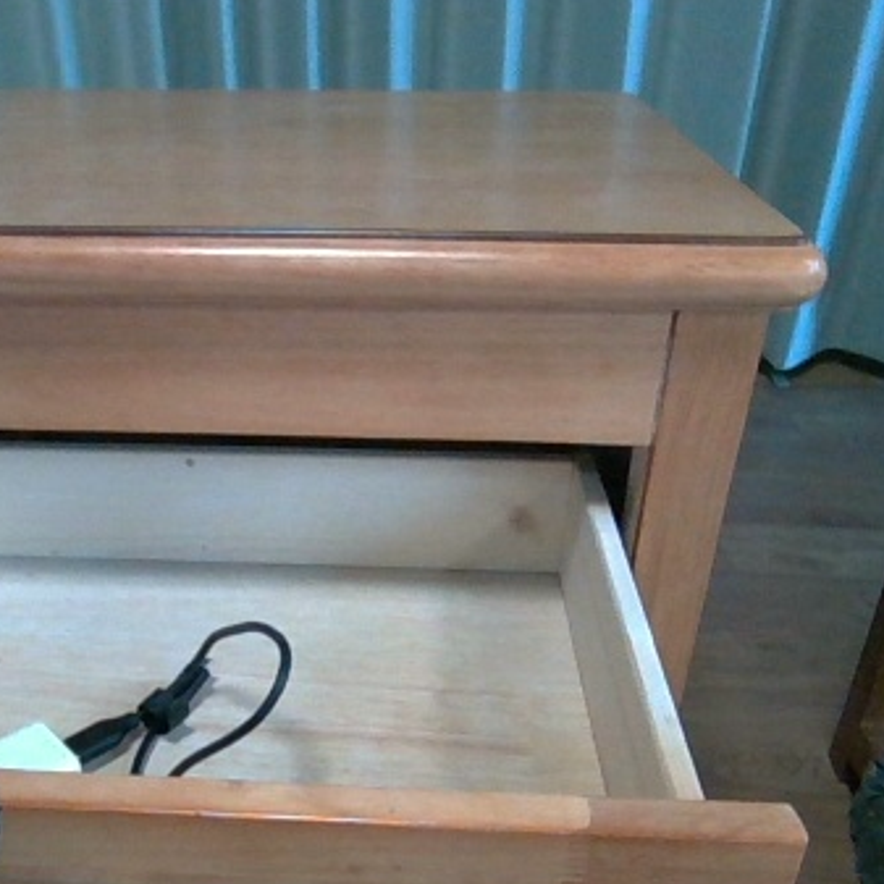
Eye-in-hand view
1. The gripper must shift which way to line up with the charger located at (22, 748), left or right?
left
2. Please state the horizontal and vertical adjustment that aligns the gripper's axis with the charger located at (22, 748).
left 5.0 inches / down 8.1 inches
